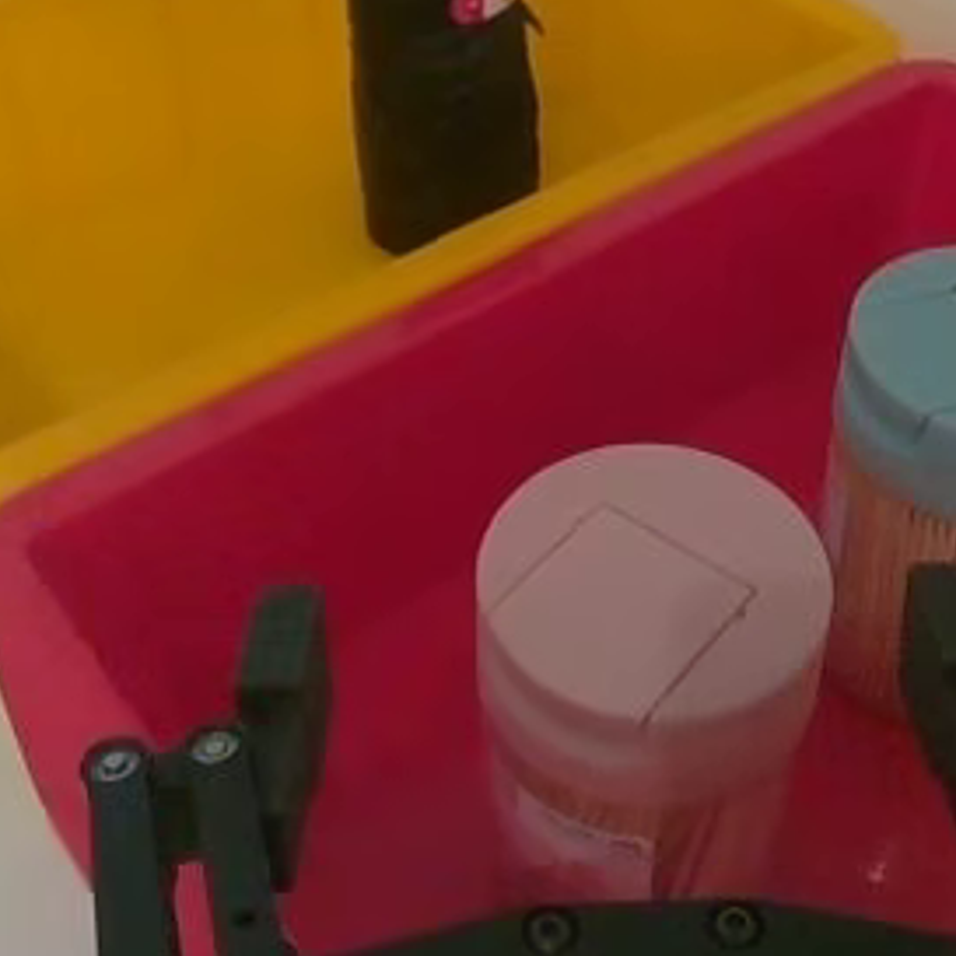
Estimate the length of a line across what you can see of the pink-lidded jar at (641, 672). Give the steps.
Real span: about 4.7 cm
Endpoints: (477, 672), (821, 672)
Span in pixels = 821 - 477 = 344 px
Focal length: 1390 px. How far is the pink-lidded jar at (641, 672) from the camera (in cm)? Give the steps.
Depth = focal length * real span / span in pixels = 1390 * 4.7 / 344 = 19.0 cm
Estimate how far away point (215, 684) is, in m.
0.26
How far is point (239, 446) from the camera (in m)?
0.24
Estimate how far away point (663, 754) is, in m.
0.18
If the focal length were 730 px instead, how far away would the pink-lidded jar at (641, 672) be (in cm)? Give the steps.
Depth = focal length * real span / span in pixels = 730 * 4.7 / 344 = 10.0 cm
